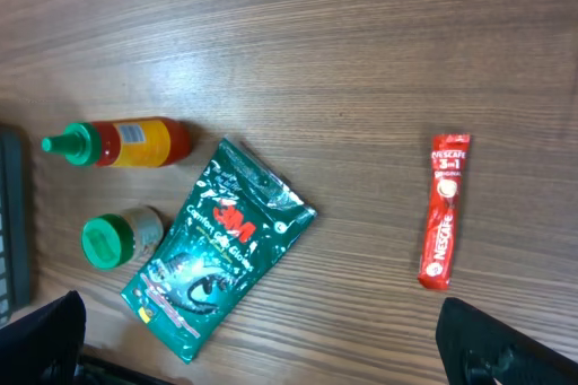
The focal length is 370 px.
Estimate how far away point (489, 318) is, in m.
0.078
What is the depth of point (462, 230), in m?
0.357
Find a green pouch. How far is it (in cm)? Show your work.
Position in the image: (245, 217)
Edge pixels: (174, 221), (251, 286)
Size in the image = √((251 - 174)² + (286 - 221)²) = 101 px
Real size ≈ 12.8 cm
Depth = focal length · real size / size in the image = 370 · 12.8 / 101 = 46.9 cm
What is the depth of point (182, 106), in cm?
46.7
